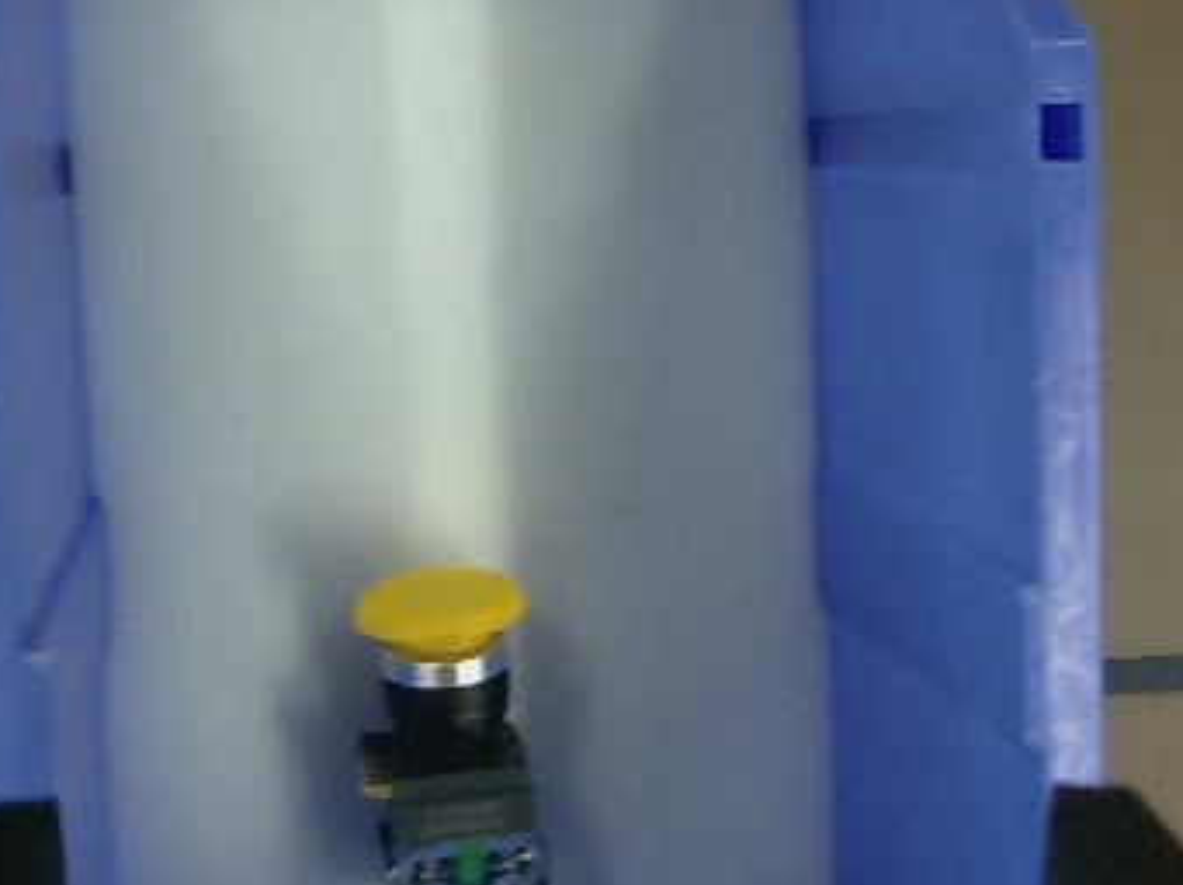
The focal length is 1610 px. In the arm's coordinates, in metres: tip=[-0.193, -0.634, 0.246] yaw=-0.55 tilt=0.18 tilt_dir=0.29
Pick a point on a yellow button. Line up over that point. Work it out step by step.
Yellow button: at (445, 612)
Where the gripper would land: (366, 516)
Gap right in the picture ≈ 0.015 m
Gap up in the picture ≈ -0.019 m
Picture right, in the arm's axes = (cos(yaw), sin(yaw)) = (cos(-0.55), sin(-0.55)) = (0.853, -0.523)
Picture up, in the arm's axes = (-sin(yaw), cos(yaw)) = (0.523, 0.853)
Move = gap right · picture right + gap up · picture up = 0.015 · (0.853, -0.523) + (-0.019) · (0.523, 0.853) = (0.003, -0.024) m
New position = tip + move = (-0.193, -0.634) + (0.003, -0.024) = (-0.190, -0.658) m
Distance to move = √(0.003² + (-0.024)²) = 0.024 m
Lined up to begin with (within 0.02 m)? 0.024 ≥ 0.02, so no
